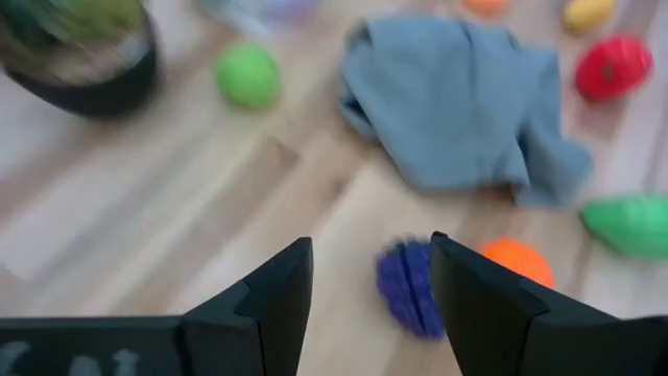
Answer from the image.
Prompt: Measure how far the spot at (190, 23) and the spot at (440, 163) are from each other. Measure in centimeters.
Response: The Euclidean distance from the spot at (190, 23) to the spot at (440, 163) measures 27.8 cm.

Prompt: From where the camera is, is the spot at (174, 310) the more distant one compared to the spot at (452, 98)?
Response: No

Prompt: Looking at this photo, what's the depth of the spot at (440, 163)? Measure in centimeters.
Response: The scene depth at the spot at (440, 163) is 25.9 cm.

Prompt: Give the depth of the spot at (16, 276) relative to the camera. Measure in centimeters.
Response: In camera coordinates, the spot at (16, 276) has a depth of 21.6 cm.

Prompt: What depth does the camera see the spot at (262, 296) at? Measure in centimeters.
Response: Relative to the camera, the spot at (262, 296) sits at a depth of 6.6 cm.

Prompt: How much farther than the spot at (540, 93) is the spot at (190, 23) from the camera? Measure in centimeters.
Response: The front-to-back separation from the spot at (540, 93) back to the spot at (190, 23) is 7.7 cm.

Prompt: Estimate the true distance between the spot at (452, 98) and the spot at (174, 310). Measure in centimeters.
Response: The spot at (452, 98) and the spot at (174, 310) are 25.2 cm apart.

